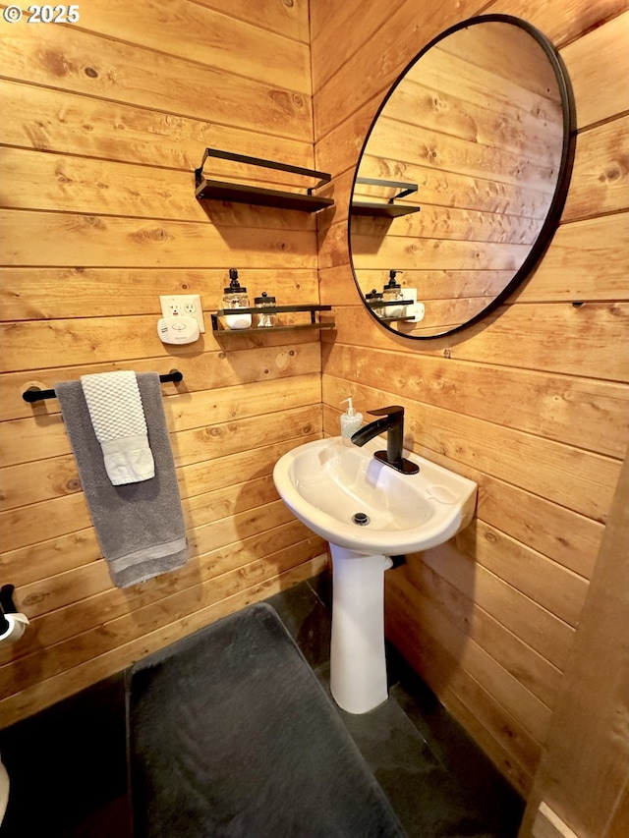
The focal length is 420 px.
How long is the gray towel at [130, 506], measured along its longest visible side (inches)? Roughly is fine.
24
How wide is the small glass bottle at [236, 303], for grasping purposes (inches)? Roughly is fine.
3
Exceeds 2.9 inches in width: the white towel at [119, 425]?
yes
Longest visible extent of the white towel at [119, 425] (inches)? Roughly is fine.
12
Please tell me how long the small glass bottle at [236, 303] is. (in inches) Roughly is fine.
7
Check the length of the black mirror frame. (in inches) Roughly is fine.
24
